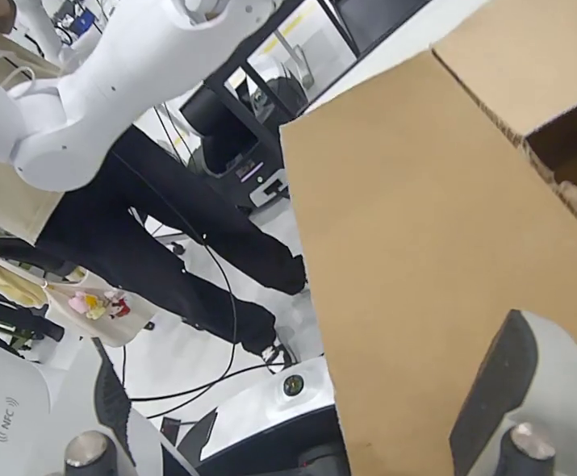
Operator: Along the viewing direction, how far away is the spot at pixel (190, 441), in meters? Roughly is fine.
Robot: 0.79m
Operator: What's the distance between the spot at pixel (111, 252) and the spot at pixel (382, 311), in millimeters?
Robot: 850mm
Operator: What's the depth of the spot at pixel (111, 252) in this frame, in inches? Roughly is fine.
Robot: 36in
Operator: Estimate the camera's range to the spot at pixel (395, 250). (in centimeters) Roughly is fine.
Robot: 20cm
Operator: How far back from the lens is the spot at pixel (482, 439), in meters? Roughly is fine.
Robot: 0.07m
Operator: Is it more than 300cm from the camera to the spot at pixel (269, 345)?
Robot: No
